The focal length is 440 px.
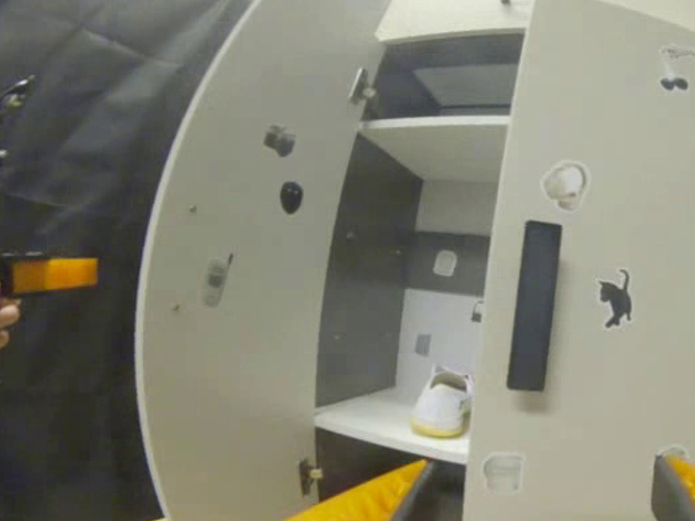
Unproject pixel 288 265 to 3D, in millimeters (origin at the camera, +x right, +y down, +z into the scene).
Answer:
(-71, 6, 508)

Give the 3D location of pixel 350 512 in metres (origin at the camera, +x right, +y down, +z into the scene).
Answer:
(-0.008, 0.082, 0.109)

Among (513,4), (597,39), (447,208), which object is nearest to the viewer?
(597,39)

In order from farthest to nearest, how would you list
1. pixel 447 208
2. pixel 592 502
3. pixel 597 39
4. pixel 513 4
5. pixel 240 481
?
pixel 447 208
pixel 513 4
pixel 240 481
pixel 597 39
pixel 592 502

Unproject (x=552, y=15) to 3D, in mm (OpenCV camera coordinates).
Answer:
(184, -314, 362)

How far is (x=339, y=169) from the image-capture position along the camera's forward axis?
571mm

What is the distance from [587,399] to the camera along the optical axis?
0.306m

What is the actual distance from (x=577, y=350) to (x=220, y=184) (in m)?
0.376

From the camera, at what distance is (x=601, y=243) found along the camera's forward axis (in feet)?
1.057

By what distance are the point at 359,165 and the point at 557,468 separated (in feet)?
1.700

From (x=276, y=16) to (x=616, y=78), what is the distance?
37.6cm

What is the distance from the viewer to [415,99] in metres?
0.716

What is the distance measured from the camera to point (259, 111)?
42.9cm

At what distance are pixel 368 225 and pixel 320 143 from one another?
19.7 centimetres

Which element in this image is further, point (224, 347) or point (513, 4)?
point (513, 4)

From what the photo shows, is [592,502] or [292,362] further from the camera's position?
[292,362]

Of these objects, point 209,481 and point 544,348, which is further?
point 209,481

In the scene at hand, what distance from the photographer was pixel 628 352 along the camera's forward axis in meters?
0.303

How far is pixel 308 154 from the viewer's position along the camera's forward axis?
0.511m

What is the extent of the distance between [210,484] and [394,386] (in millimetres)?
476

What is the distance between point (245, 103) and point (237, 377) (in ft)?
1.015

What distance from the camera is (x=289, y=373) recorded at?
51.8 centimetres

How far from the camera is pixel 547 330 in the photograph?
30.9cm
